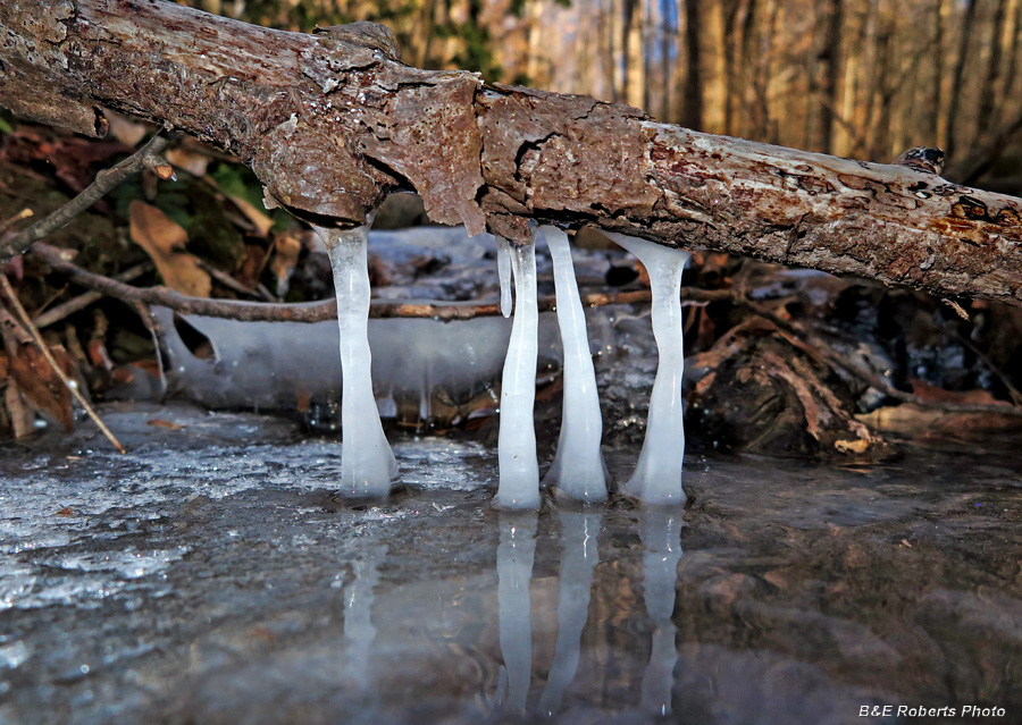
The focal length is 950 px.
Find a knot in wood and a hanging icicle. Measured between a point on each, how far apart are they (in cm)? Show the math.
Knot in wood: at (362, 36), depth ≈ 42.6 cm
Hanging icicle: at (355, 368), depth ≈ 43.8 cm
Difference across the image ≈ 14.9 cm
Depth difference = 43.8 − 42.6 = 1.2 cm
Distance = √(difference across the image² + depth difference²) = √(14.9² + 1.2²) = 14.9 cm
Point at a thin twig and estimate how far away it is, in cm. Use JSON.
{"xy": [321, 306], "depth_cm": 64.3}
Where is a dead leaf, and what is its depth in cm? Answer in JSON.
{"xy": [168, 250], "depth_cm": 76.0}
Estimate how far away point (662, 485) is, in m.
0.447
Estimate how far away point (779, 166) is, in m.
0.407
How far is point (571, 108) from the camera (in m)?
0.413
